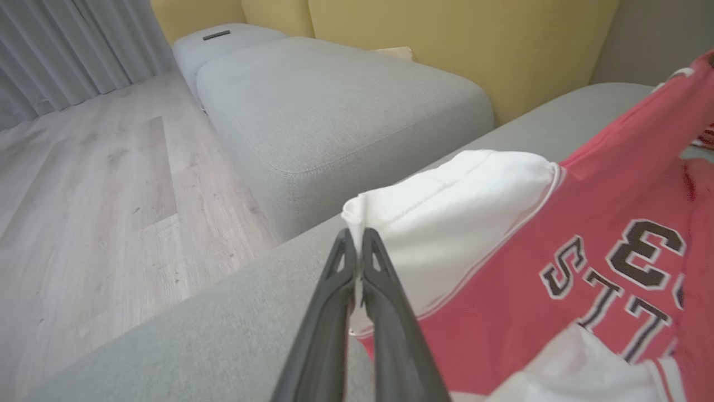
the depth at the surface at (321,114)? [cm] 56.5 cm.
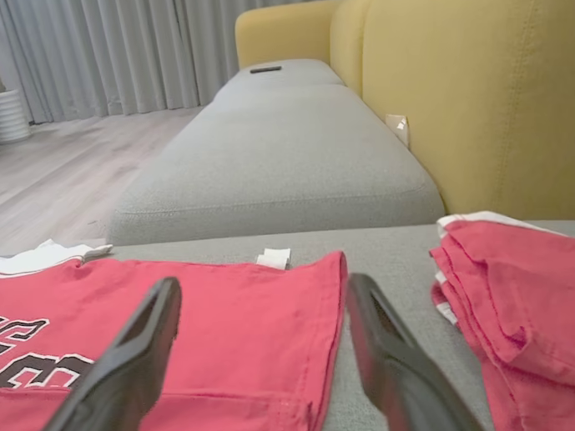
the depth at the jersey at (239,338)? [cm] 27.0 cm.
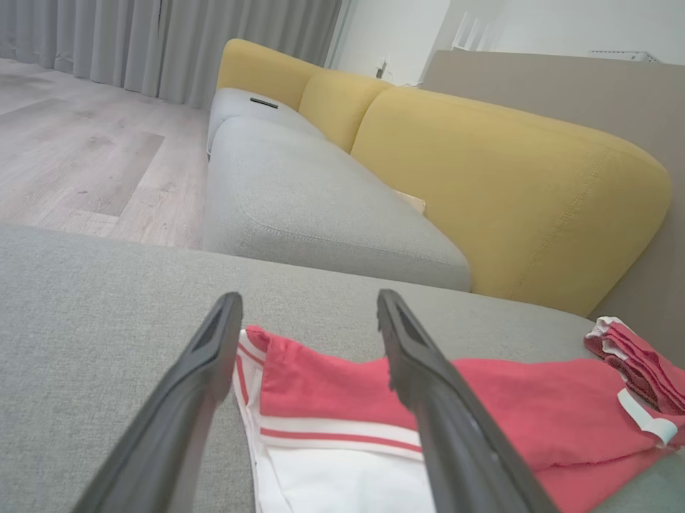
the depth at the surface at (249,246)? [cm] 59.8 cm.
